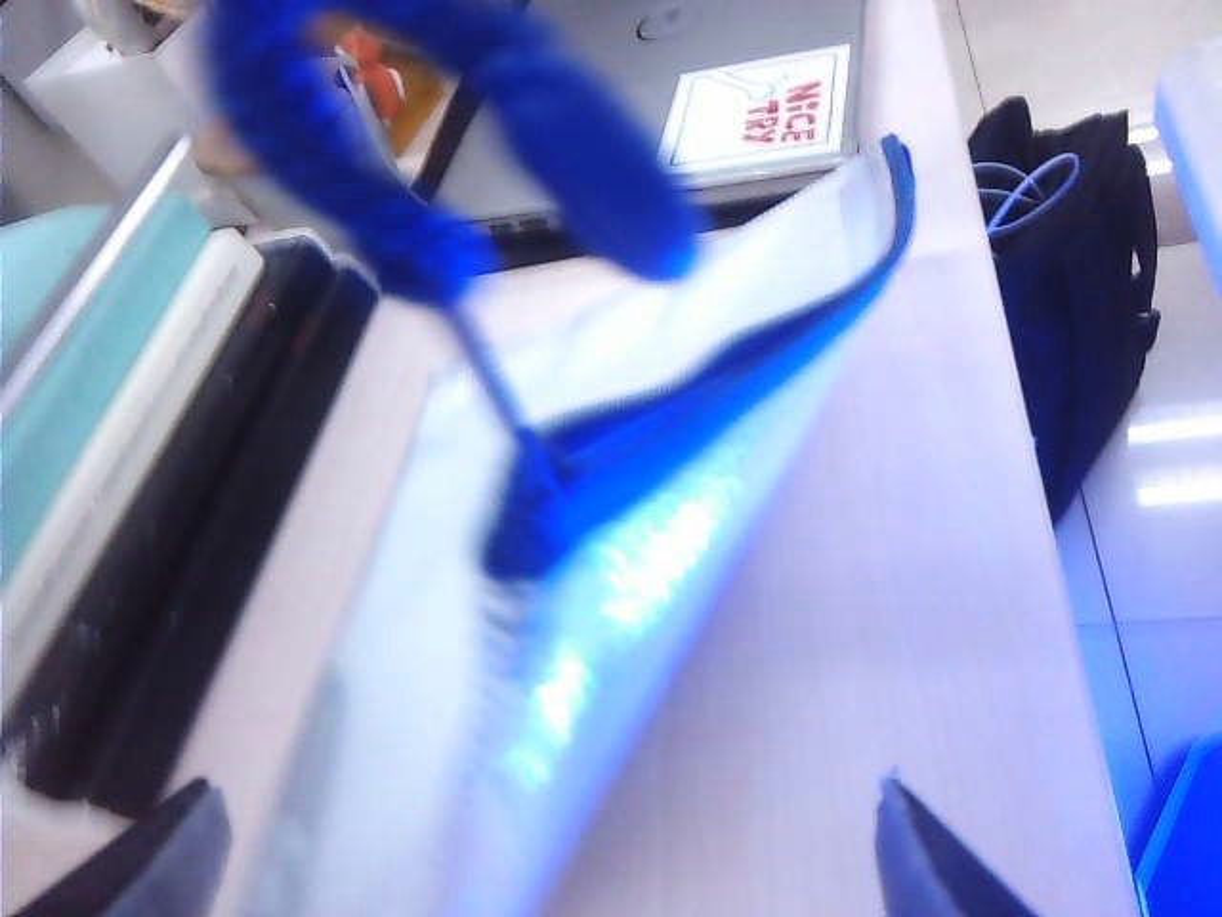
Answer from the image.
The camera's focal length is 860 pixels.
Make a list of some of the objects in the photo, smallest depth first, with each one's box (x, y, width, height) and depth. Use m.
- teal book: [0, 195, 210, 390]; 0.344 m
- gray laptop: [437, 0, 428, 239]; 0.450 m
- orange figurine: [338, 25, 67, 99]; 0.498 m
- black bag: [968, 97, 191, 423]; 0.856 m

